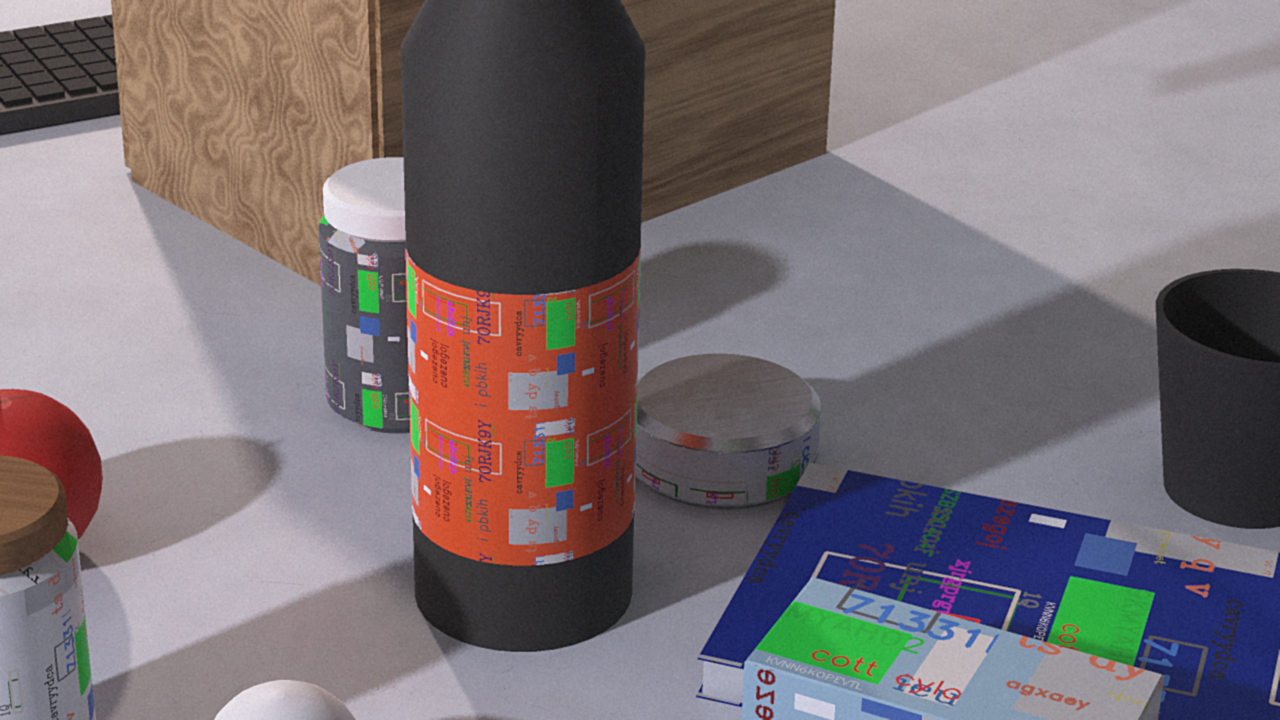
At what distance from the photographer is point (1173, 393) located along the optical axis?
3.380 ft

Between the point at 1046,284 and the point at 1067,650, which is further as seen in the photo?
the point at 1046,284

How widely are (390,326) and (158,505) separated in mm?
126

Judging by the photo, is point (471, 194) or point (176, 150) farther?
point (176, 150)

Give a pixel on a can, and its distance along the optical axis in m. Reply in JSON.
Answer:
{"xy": [725, 430], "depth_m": 1.036}

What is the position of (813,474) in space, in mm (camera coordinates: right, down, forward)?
(74, 49, 1038)

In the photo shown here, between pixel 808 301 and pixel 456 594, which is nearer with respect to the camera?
pixel 456 594

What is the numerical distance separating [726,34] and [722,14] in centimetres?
1.3

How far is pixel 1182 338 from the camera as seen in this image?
1.01m

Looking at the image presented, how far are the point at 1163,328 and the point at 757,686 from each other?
0.968 ft

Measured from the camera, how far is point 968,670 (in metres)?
0.82

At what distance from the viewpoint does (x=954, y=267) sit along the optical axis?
4.144 ft

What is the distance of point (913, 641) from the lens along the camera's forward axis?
83.4 cm

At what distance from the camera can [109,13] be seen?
5.148ft

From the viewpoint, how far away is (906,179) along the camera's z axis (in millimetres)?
1362

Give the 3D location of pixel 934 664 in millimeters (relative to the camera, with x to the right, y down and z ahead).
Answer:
(99, 102, 822)

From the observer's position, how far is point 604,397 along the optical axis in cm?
91.1

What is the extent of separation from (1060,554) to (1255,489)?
102 mm
